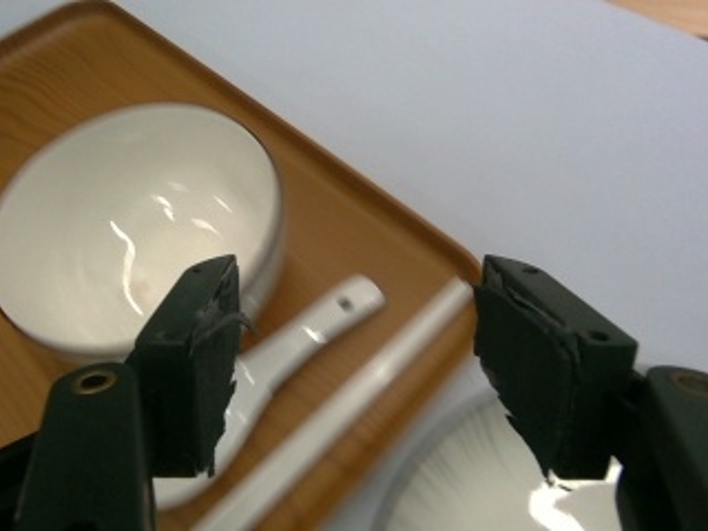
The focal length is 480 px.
Check: the spot at [439, 456] nearer than 10 cm to camera? Return JSON. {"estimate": false}
Check: the spot at [195, 370] nearer than 20 cm to camera? Return JSON. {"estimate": true}
Check: the spot at [328, 341] nearer than 10 cm to camera? Return JSON. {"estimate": false}
Check: the spot at [693, 405] nearer than 4.3 cm to camera? Return JSON. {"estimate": false}
Check: the spot at [375, 299] nearer than 12 cm to camera? Return JSON. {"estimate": false}
Check: the spot at [151, 273] nearer than 30 cm to camera? Return JSON. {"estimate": true}
What's the depth of the spot at [164, 200] in this frame in centimetres? Round it. Return JSON. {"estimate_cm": 21}
